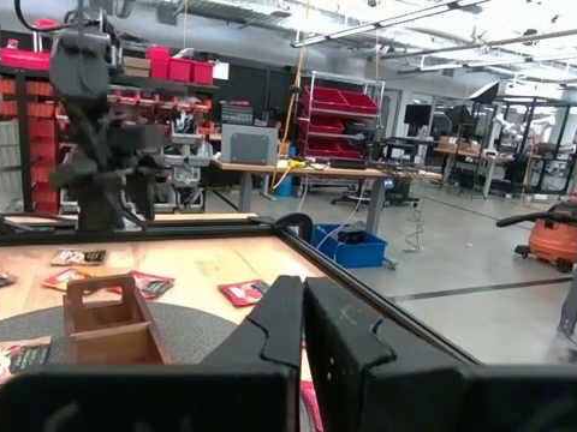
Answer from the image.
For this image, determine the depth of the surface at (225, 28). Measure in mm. 4846mm.
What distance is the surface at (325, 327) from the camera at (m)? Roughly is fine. 0.08m.
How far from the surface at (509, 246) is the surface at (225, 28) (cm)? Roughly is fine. 404cm.
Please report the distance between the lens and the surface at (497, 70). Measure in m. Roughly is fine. 5.36m.
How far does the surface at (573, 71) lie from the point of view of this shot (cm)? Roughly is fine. 532cm.
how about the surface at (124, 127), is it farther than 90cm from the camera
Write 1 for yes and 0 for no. 0
